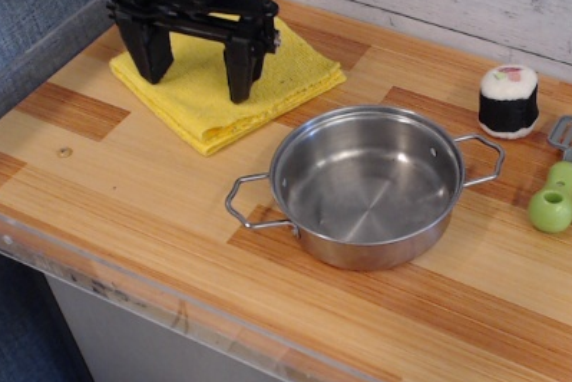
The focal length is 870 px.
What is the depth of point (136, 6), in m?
0.492
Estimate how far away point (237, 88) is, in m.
0.509
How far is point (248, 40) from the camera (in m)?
0.480
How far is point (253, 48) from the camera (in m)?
0.488
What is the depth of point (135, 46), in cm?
50.4
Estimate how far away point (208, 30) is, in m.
0.493
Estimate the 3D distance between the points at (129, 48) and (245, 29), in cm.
7.5
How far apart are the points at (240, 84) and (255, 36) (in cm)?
3.3
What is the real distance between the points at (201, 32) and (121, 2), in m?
0.048
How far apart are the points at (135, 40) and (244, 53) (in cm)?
6.8
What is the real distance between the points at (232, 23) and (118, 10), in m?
0.064
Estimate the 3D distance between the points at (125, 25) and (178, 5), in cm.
4.1
